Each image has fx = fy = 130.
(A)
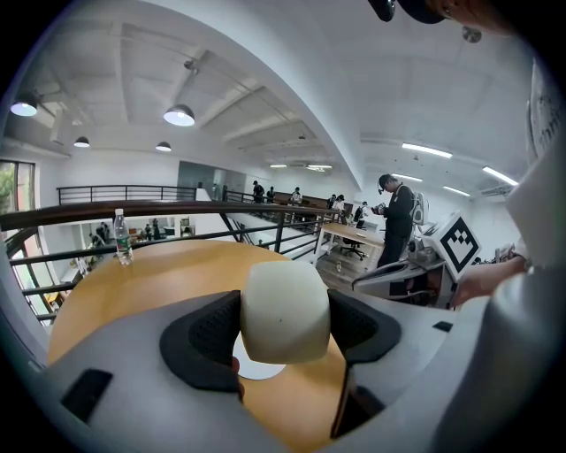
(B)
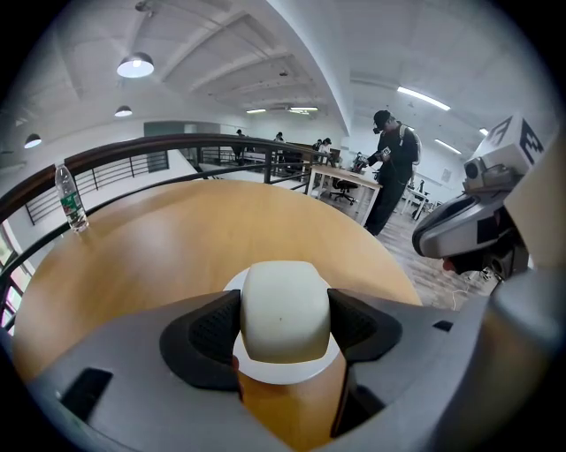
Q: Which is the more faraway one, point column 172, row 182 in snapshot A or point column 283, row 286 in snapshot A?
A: point column 172, row 182 in snapshot A
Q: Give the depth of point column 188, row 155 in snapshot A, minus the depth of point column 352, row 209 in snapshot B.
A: 1.8 m
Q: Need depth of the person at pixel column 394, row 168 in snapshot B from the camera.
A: approximately 1.2 m
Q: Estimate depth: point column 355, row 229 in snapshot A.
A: approximately 2.3 m
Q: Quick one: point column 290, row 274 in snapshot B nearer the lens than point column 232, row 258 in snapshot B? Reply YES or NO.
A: YES
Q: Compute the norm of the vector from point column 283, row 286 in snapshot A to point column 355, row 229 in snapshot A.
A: approximately 2.6 m
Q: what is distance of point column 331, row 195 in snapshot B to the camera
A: approximately 3.4 m
